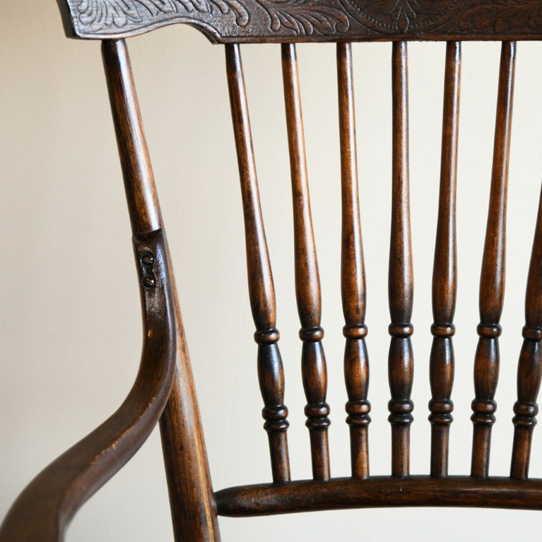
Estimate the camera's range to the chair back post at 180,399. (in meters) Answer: About 0.86 m from the camera.
